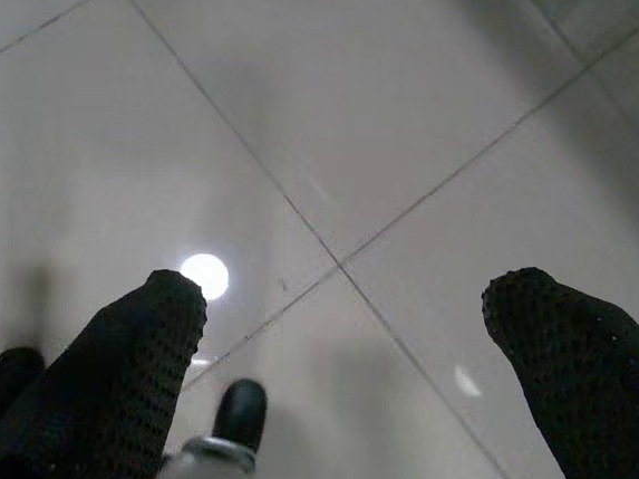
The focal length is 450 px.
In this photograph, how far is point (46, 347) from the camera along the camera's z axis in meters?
0.592

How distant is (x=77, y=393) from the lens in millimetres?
61

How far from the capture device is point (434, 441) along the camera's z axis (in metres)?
0.620

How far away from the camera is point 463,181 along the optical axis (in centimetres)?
69.6

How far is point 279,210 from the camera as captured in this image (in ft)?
2.105

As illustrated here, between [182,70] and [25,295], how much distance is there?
0.382 m

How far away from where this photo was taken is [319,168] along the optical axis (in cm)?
66.8

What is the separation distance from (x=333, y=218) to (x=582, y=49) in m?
0.534

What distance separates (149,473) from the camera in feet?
0.236

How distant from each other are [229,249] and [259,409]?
8.74 inches

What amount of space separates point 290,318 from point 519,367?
1.832ft

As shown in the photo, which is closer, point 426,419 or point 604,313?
point 604,313

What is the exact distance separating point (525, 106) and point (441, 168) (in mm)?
192

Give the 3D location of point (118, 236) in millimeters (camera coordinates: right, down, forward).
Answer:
(-281, -4, 630)

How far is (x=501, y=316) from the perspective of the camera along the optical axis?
96 millimetres

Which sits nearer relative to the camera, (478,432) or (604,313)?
(604,313)

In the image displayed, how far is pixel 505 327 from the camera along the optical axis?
94 millimetres

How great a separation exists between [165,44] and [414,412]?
0.635 meters

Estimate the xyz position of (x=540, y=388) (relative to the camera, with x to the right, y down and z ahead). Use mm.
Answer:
(40, 27, 81)

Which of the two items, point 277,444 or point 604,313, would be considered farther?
point 277,444

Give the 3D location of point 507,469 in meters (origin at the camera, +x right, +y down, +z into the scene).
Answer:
(0.261, 0.318, 0.620)
